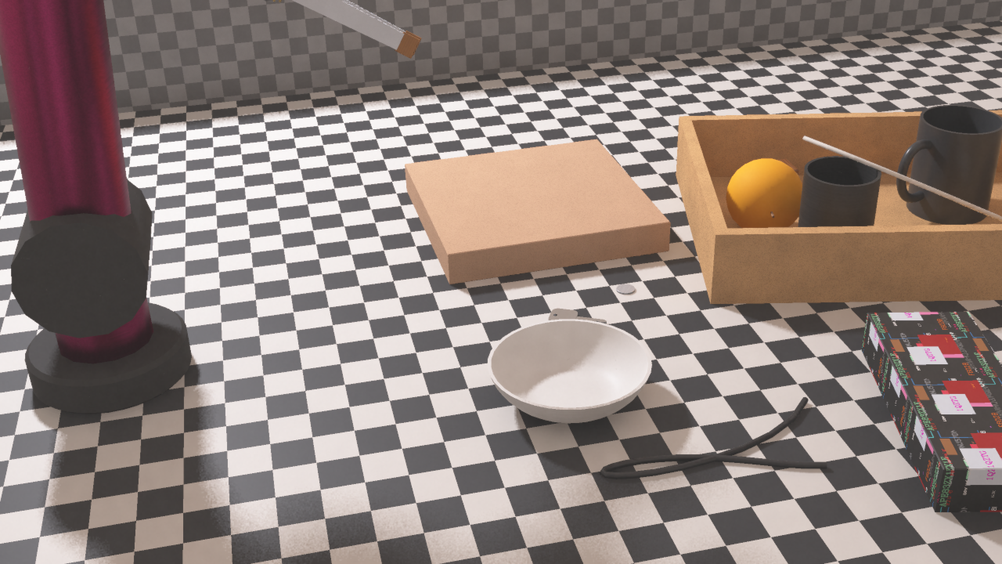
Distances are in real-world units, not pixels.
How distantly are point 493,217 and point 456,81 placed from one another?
20.48 inches

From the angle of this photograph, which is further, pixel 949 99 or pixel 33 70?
pixel 949 99

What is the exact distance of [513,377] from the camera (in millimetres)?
1002

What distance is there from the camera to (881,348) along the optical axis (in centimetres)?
98.2

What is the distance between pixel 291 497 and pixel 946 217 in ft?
2.508

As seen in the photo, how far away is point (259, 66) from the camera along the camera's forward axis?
1.630m

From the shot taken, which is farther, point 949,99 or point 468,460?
point 949,99

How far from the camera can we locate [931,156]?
4.028ft

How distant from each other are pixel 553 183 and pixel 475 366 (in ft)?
1.058

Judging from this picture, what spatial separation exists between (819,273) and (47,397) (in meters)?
0.707

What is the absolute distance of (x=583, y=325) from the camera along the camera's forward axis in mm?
1032

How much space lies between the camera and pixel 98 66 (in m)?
0.896

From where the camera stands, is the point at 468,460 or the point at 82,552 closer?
the point at 82,552

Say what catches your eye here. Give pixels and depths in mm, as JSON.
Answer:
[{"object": "bowl", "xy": [569, 369], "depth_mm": 1025}, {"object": "mug", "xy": [952, 163], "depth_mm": 1215}]

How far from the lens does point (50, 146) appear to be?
2.956 ft

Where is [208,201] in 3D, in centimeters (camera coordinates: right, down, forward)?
(-34.1, -9.4, 135.7)

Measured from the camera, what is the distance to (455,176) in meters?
1.315

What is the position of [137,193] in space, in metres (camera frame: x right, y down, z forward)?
(-0.319, -0.077, 1.022)
